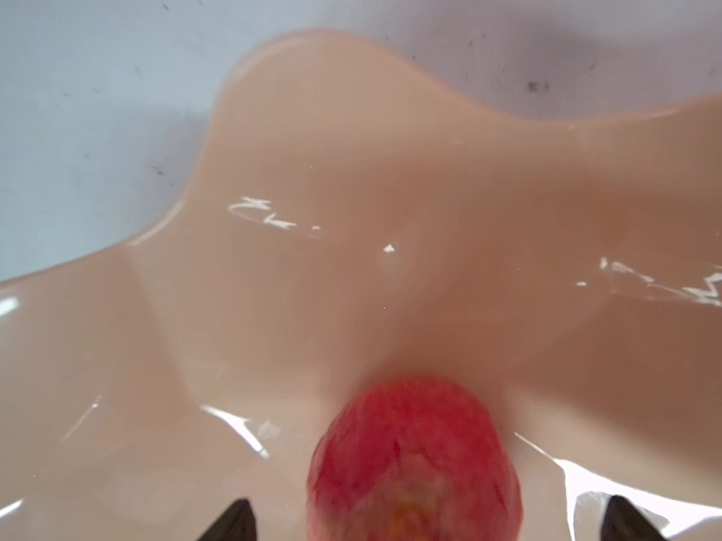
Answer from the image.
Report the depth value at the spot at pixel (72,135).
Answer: It's roughly 7.1 in from the lens.
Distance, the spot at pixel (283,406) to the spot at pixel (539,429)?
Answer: 3.2 in or so.
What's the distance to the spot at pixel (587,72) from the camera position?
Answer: Somewhere near 5.4 in.
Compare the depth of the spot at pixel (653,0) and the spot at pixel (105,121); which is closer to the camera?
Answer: The spot at pixel (653,0), I think.
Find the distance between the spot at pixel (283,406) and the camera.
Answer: That's 5.9 in.
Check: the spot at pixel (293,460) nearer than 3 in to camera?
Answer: no
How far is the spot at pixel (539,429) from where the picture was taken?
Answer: That's 5.3 in.
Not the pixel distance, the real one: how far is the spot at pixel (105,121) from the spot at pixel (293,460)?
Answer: Roughly 5.1 in in a straight line.
